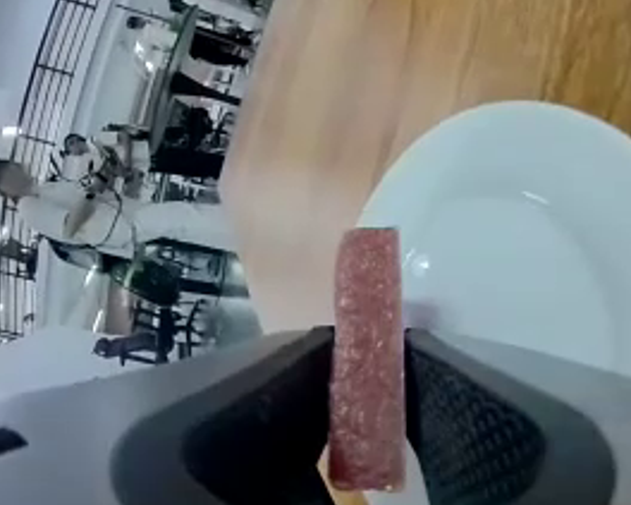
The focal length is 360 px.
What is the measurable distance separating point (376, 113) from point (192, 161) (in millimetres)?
4229

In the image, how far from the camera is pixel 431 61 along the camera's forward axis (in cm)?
16.0

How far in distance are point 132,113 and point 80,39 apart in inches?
62.67

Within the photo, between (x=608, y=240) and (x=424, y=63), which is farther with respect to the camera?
(x=424, y=63)

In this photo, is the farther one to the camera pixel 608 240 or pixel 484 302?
pixel 484 302

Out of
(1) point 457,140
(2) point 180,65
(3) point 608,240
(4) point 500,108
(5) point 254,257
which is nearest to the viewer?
(3) point 608,240

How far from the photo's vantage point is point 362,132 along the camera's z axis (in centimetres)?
22.3

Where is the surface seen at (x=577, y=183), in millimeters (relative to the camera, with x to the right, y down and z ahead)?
(68, -15, 78)

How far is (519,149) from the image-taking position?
0.314 ft

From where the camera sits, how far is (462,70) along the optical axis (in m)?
0.14

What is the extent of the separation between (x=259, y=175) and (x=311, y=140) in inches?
7.70

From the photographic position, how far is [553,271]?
0.289ft

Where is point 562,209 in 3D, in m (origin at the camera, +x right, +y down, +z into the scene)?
(0.066, -0.009, 0.084)

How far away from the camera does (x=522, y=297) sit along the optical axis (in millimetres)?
99

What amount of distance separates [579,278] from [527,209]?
0.087 ft

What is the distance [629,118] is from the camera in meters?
0.07

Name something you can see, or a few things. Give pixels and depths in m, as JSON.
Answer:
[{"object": "plate", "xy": [579, 276], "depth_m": 0.080}]

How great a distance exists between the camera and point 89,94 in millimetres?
5396
